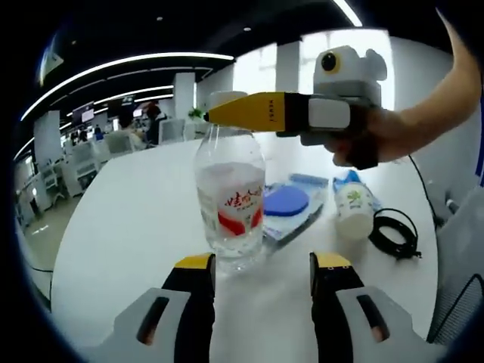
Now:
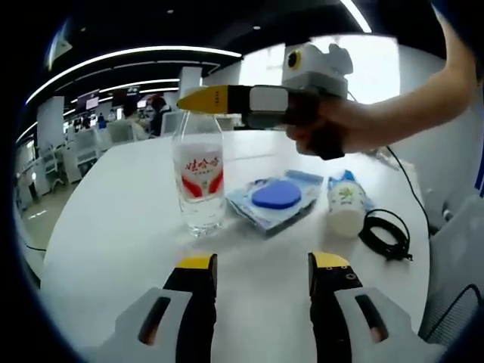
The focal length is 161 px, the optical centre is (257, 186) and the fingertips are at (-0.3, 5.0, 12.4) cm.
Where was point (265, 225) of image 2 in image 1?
[276, 236]
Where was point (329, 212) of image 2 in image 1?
[338, 217]
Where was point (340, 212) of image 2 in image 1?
[350, 216]
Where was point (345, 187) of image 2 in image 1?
[353, 189]
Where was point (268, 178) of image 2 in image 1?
[272, 184]
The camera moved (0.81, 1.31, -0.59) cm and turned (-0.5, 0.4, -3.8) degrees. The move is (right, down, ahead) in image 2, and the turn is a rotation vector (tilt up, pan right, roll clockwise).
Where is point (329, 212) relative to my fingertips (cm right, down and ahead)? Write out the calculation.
In image 1: (338, 217)
Lens distortion: small
Without the rotation = (338, 217) rotated by (0.5, -0.4, 3.8) degrees = (334, 221)
Parallax in y = 221 - 212 = 9 px, too small to triangulate
Depth ≈ 22.2 cm
Right of the camera ≈ 10.8 cm
Down from the camera ≈ 3.9 cm
Offset = (right, down, depth) - fingertips = (10.8, 3.9, 22.2) - (-0.3, 5.0, 12.4) = (11.1, -1.1, 9.8) cm
Would the fingertips close on that exact spot? no
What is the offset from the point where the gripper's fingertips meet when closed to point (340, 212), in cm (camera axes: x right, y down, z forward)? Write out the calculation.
In image 1: (350, 216)
Lens distortion: too large to triangulate
Depth ≈ 19.7 cm
Right of the camera ≈ 11.4 cm
Down from the camera ≈ 3.5 cm
Offset = (right, down, depth) - fingertips = (11.4, 3.5, 19.7) - (-0.3, 5.0, 12.4) = (11.7, -1.5, 7.3) cm
Would the fingertips close on that exact spot? no
